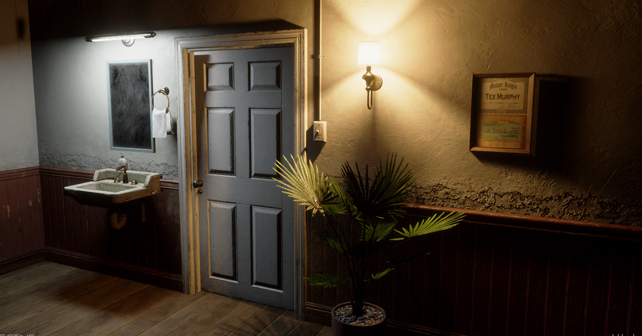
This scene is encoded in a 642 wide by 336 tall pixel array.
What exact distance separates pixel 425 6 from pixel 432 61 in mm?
313

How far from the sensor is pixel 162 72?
11.6ft

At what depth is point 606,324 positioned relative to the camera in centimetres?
257

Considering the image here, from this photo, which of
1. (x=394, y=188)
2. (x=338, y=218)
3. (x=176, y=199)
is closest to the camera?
(x=394, y=188)

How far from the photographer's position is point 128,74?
145 inches

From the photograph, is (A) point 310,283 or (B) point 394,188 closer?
(B) point 394,188

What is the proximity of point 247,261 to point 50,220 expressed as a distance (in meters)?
2.14

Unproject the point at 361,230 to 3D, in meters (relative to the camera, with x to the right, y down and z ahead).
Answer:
(0.25, 0.39, 2.95)

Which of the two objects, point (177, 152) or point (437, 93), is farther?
point (177, 152)

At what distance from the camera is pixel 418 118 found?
9.14ft

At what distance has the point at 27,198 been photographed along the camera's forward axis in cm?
417

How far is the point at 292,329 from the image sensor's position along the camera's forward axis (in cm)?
315

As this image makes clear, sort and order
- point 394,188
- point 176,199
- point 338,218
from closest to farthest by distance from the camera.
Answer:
point 394,188
point 338,218
point 176,199

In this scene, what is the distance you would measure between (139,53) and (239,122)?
1039 mm

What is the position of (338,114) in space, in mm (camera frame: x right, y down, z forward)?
(111, -344, 2991)

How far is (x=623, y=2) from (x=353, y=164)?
1.63 metres

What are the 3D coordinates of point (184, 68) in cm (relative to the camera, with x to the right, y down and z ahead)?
(-103, -74, 342)

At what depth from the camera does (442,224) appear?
2515 millimetres

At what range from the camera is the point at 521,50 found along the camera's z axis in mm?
2528

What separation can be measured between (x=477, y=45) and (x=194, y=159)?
7.11 feet

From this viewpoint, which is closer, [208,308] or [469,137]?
[469,137]

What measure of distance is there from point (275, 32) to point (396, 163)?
118 cm

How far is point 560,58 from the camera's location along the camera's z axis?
2.47m
